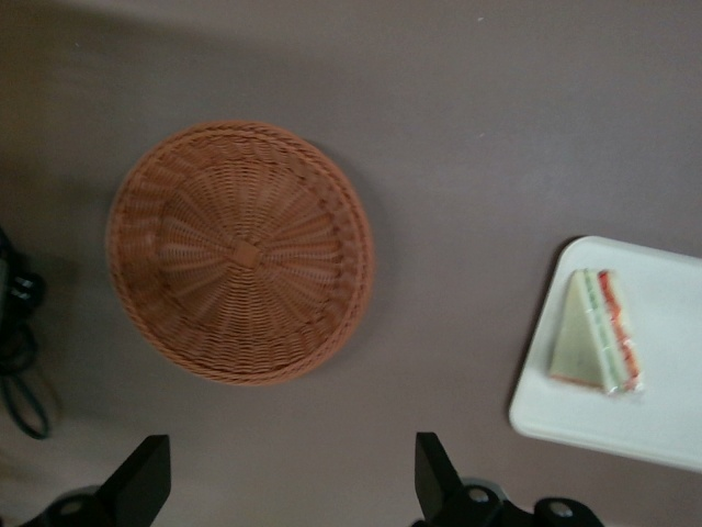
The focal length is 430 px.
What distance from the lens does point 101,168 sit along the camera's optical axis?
0.497 m

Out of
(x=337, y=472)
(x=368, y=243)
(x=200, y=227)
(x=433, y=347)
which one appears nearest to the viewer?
(x=368, y=243)

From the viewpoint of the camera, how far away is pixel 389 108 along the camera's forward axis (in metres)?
0.475

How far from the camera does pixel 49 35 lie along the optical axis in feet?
1.537

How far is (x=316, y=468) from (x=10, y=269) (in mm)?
453

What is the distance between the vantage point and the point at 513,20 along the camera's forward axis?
0.454 m

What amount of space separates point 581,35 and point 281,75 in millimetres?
329

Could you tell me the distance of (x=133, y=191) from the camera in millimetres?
451

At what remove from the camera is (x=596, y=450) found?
55.6cm

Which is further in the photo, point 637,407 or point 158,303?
point 637,407

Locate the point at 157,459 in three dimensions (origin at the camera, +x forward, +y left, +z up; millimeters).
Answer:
(128, 60, -58)

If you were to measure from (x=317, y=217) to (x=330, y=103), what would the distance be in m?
0.128

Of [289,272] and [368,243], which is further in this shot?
[289,272]

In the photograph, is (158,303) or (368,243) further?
(158,303)

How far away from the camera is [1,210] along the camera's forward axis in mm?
510

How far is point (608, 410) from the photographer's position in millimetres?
543

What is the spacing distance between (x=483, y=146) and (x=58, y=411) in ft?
2.097

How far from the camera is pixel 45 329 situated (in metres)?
0.542

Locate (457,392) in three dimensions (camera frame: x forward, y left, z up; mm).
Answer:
(545, -133, -158)

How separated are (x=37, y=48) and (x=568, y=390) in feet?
2.439

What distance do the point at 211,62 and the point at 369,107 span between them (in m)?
0.182

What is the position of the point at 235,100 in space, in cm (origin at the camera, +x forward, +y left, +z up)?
(47.7, 13.4, 19.0)

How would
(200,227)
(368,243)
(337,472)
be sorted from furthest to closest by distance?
(337,472) → (200,227) → (368,243)
